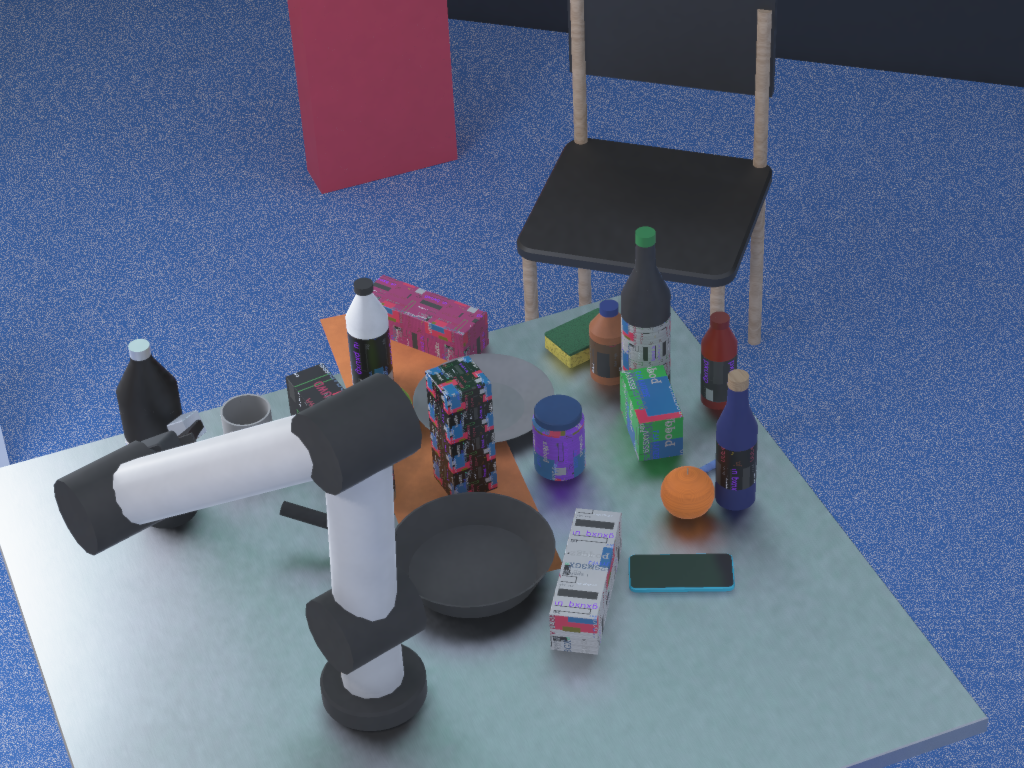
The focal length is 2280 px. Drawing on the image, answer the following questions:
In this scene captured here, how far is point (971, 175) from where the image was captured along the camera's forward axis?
540.0 cm

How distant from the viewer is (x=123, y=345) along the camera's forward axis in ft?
16.49

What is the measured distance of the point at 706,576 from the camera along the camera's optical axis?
10.611 feet

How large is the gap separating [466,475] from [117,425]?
5.377ft

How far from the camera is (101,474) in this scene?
115.59 inches

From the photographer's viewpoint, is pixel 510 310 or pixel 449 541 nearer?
pixel 449 541

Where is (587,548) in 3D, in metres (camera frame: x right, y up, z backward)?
(0.106, -0.231, -3.200)

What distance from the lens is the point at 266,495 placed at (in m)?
3.42

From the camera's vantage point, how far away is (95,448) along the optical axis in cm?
352.2

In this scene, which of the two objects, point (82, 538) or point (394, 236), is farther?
point (394, 236)

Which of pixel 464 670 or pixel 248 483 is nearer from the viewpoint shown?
pixel 248 483

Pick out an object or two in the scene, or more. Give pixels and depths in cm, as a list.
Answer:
- bottle [368,334]: 350.0 cm
- jar [559,438]: 335.7 cm

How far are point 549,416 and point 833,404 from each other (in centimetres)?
153.7

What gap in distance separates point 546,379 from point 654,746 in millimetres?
758

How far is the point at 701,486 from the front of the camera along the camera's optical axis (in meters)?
3.30

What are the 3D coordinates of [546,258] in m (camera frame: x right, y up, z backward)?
(0.068, 0.246, -4.453)

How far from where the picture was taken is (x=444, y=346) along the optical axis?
3637 millimetres

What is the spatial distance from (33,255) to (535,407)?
7.451 ft
